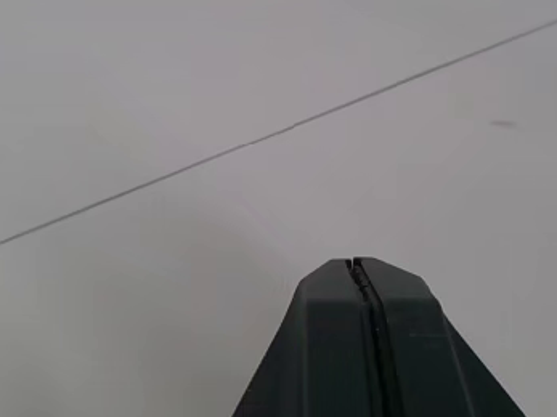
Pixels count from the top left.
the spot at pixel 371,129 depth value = 21 cm
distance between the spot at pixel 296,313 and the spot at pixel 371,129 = 15 cm
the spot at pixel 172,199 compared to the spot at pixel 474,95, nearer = the spot at pixel 172,199
